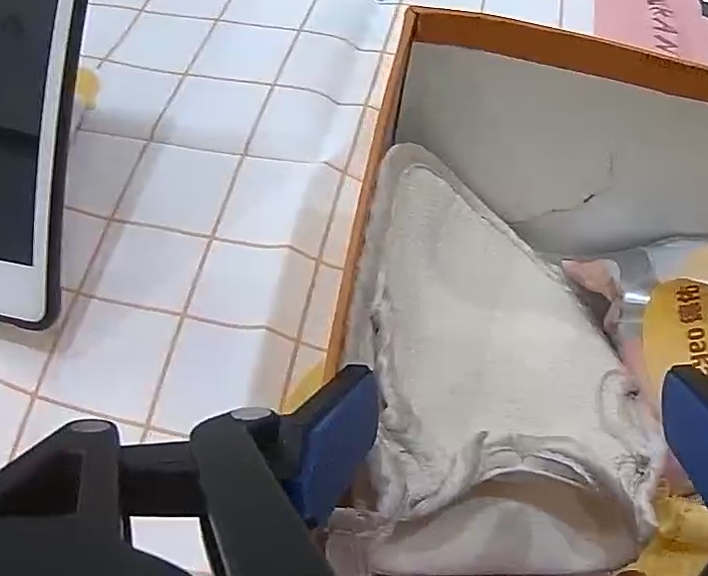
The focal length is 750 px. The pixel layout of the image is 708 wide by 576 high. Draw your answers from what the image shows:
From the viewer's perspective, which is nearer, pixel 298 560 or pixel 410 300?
pixel 298 560

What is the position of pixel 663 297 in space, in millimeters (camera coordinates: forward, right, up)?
(252, 110, -5)

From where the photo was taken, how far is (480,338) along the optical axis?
0.772 ft

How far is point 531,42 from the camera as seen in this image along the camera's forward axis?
23.4 cm

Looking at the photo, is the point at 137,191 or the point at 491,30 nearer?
the point at 491,30

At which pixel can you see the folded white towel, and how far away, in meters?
(497, 335), 0.238 meters

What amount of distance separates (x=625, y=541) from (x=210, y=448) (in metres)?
0.15

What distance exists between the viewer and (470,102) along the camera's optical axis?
258mm

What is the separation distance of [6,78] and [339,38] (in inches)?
7.80

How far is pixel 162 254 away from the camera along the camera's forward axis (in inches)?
12.00

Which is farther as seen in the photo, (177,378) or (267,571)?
(177,378)

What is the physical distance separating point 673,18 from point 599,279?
0.823 ft

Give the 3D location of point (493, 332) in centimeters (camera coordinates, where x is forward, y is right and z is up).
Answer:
(23.9, 4.5, -1.5)

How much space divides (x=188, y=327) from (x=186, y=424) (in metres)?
0.04

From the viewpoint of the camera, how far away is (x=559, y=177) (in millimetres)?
279

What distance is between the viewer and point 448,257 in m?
0.25

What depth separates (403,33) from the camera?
22.8cm

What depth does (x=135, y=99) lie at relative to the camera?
1.165ft
